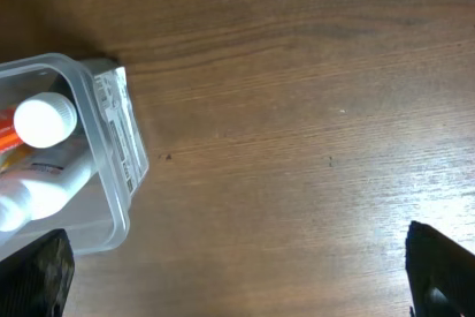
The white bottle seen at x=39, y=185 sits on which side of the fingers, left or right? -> left
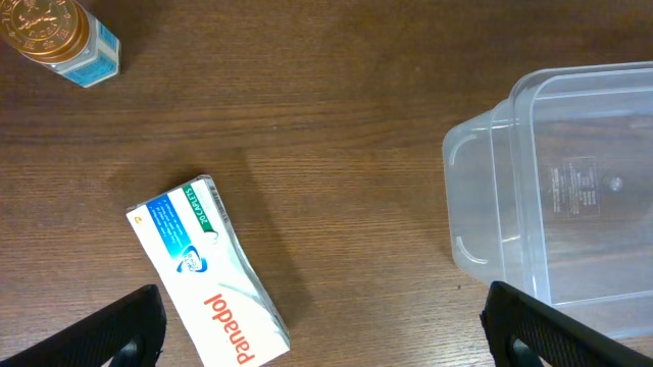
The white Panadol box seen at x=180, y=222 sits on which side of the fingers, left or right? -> left
